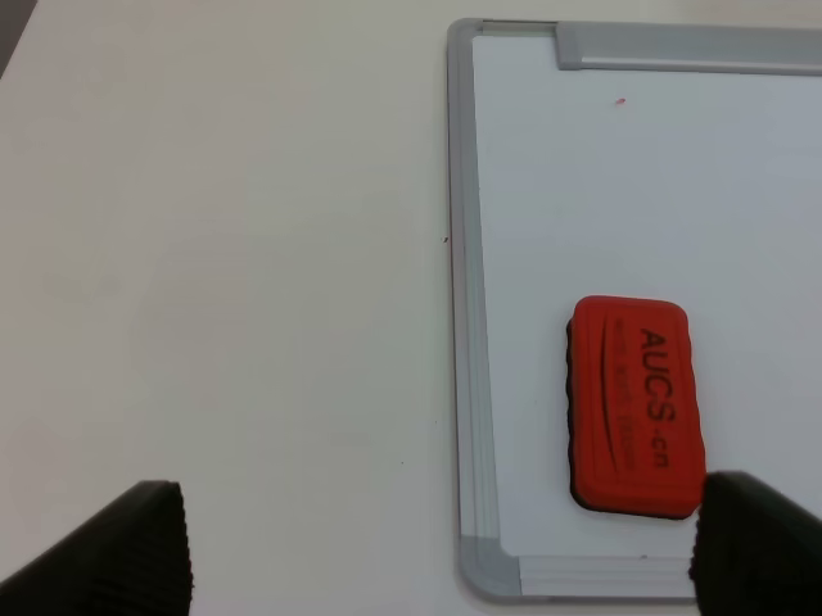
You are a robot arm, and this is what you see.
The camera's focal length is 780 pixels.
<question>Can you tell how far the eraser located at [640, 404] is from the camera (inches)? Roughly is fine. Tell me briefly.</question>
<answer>From the viewpoint of this photo, the eraser located at [640, 404] is 15 inches away.</answer>
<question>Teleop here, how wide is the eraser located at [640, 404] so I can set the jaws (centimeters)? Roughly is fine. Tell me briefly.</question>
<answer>The eraser located at [640, 404] has a width of 6 centimeters.</answer>
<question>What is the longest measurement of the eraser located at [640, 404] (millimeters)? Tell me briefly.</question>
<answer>The longest side of the eraser located at [640, 404] is approximately 110 millimeters.</answer>
